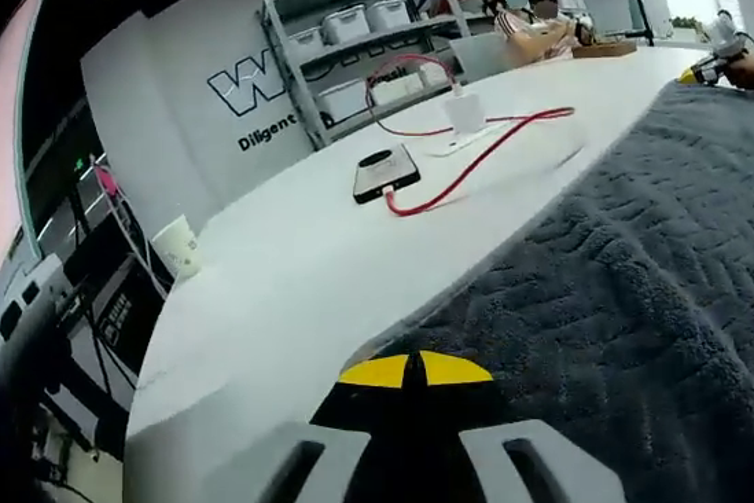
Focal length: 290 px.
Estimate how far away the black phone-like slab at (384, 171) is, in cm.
35.9
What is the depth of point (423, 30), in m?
2.466
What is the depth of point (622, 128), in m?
0.246
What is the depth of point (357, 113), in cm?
214.1
